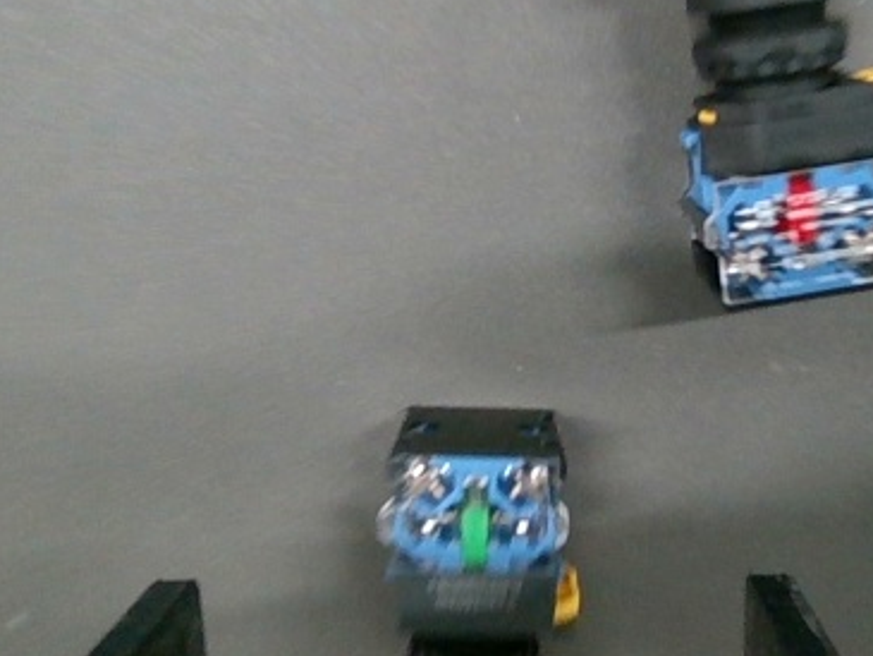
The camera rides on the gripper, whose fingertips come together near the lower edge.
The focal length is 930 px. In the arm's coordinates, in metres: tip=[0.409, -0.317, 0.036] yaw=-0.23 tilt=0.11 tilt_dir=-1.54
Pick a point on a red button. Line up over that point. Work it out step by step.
Red button: at (474, 602)
Where the gripper would land: (480, 588)
Error right in the image ≈ -0.001 m
Error up in the image ≈ -0.003 m
Image right, in the arm's axes = (cos(yaw), sin(yaw)) = (cos(-0.23), sin(-0.23)) = (0.974, -0.228)
Image up, in the arm's axes = (-sin(yaw), cos(yaw)) = (0.228, 0.974)
Move = error right × image right + error up × image up = -0.001 × (0.974, -0.228) + (-0.003) × (0.228, 0.974) = (-0.002, -0.003) m
New position = tip + move = (0.409, -0.317) + (-0.002, -0.003) = (0.407, -0.320) m
Distance to move = √((-0.002)² + (-0.003)²) = 0.004 m
Lined up before moving (within 0.02 m)? 0.004 < 0.02, so yes
